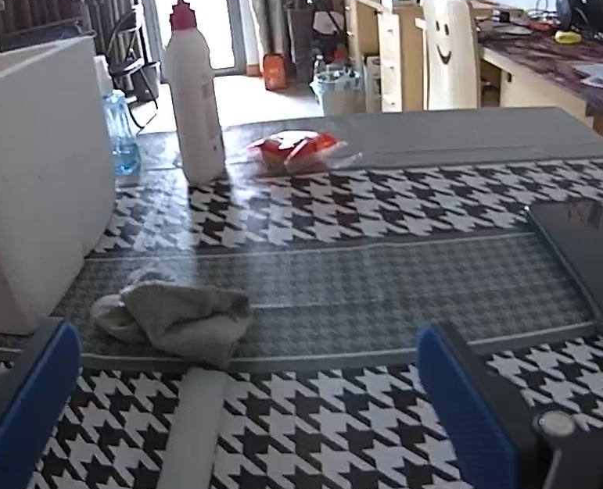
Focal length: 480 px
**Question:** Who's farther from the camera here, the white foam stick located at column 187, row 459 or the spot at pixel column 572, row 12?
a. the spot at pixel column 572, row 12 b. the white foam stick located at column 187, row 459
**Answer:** a

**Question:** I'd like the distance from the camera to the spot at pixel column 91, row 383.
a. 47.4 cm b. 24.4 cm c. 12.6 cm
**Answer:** b

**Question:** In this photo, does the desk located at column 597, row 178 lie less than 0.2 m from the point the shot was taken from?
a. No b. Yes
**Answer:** a

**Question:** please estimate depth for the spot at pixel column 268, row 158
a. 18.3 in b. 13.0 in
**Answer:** a

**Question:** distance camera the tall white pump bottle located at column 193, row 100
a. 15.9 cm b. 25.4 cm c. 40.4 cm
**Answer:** c

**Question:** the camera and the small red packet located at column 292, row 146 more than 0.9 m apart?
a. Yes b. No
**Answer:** b

